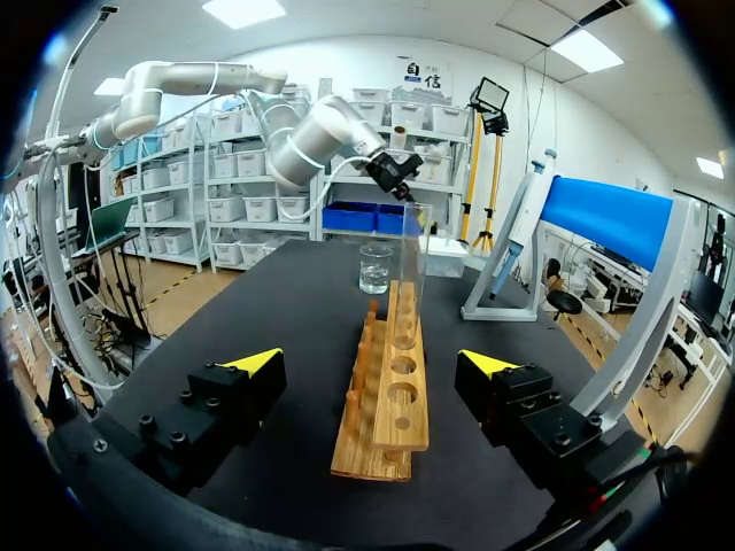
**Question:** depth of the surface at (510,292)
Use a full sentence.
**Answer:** In this image, the depth of the surface at (510,292) is roughly 515 millimeters.

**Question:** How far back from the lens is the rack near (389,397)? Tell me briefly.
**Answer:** The depth of the rack near (389,397) is 158 millimeters.

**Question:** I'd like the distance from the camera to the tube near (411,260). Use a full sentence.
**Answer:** The tube near (411,260) appears at a camera distance of 176 millimeters.

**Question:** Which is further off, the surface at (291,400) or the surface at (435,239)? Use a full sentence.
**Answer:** Between the surface at (435,239) and the surface at (291,400), the one that lies farther from the camera is the surface at (435,239).

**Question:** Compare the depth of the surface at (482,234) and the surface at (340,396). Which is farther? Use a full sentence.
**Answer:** Comparing the surface at (340,396) and the surface at (482,234), the more distant object is the surface at (482,234).

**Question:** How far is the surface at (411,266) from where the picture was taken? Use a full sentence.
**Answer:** The estimated depth of the surface at (411,266) from the camera is 178 millimeters.

